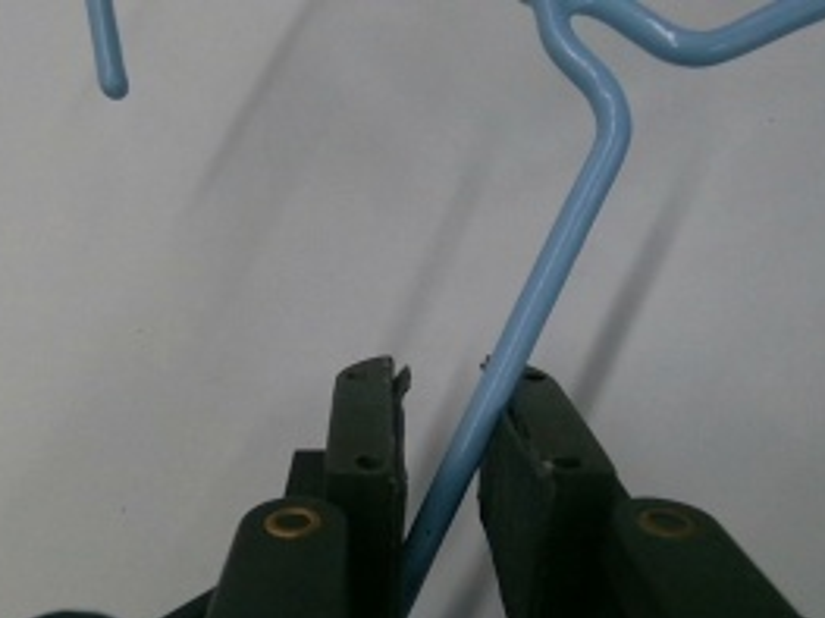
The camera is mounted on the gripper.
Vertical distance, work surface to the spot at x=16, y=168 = 0.0 centimeters
